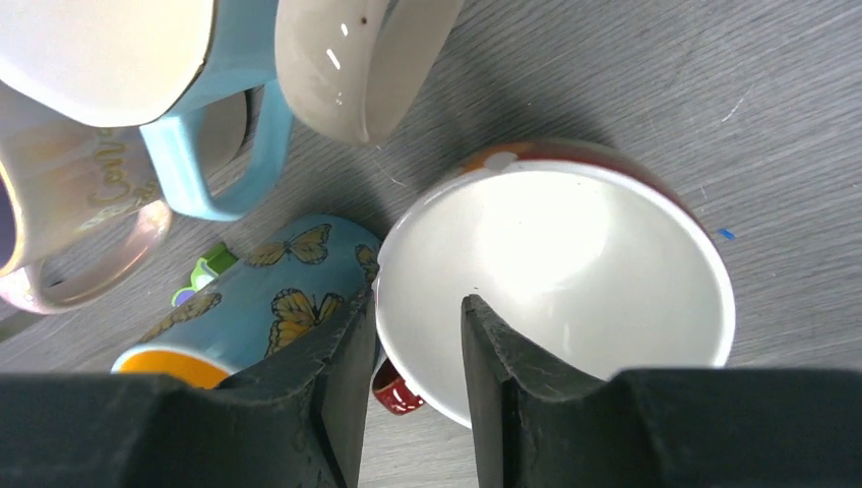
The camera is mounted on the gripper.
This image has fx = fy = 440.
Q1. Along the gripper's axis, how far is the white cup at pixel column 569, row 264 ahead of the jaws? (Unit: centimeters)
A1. About 4 cm, forward only.

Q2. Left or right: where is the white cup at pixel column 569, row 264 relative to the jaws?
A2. Pretty sure it's right.

